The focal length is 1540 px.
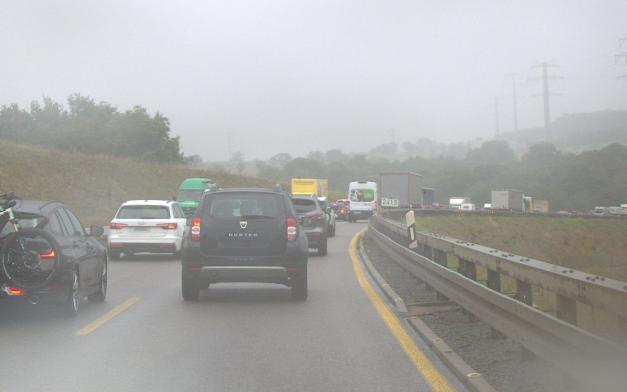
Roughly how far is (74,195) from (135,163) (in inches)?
30.1

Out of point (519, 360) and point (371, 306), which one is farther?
point (371, 306)

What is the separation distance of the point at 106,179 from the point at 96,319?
156cm

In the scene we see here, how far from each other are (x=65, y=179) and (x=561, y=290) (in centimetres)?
743

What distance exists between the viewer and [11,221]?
56.0 ft

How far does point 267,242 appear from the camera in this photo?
69.3 feet

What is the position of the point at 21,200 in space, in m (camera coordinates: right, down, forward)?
(-3.25, 0.05, 17.11)

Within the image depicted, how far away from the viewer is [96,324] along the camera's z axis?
17089 mm

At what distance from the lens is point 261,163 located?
21118 mm

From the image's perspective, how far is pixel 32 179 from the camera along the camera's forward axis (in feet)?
55.9

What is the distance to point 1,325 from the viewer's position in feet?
55.9

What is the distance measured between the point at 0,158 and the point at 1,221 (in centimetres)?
69

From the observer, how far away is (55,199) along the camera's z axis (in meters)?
17.0

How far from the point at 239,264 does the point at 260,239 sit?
1.44 feet

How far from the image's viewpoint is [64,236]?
1714cm

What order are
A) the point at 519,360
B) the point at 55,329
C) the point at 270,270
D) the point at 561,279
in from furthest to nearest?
1. the point at 270,270
2. the point at 55,329
3. the point at 519,360
4. the point at 561,279

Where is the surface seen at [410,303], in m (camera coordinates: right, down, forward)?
(1.30, 1.43, 20.70)

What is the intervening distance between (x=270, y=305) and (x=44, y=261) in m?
4.77

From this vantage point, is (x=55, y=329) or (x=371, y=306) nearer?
(x=55, y=329)

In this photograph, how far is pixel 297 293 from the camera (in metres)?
21.2

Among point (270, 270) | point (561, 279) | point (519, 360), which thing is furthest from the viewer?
point (270, 270)

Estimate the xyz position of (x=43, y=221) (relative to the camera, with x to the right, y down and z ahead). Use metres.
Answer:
(-3.01, 0.27, 17.11)

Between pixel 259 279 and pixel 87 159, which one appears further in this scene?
pixel 259 279
